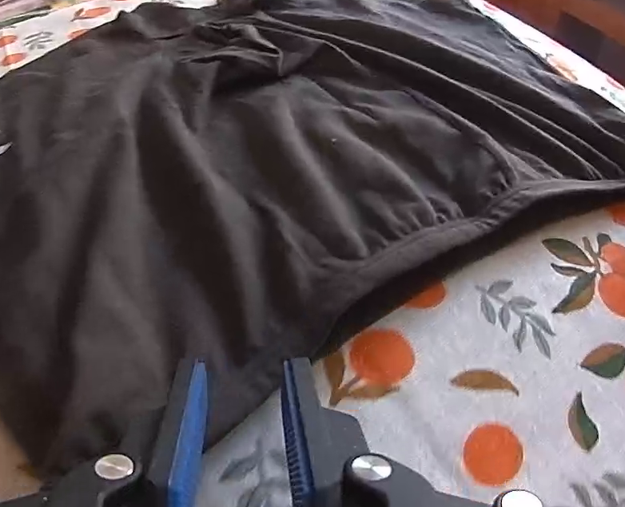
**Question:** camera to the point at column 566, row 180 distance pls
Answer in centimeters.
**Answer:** Estimated at 21.8 cm.

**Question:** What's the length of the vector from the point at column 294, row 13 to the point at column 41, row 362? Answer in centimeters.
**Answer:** Around 27.3 cm.

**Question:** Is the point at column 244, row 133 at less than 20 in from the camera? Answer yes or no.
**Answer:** Yes

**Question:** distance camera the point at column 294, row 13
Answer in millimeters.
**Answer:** Somewhere near 308 mm.

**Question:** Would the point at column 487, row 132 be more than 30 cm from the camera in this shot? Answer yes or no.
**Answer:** No

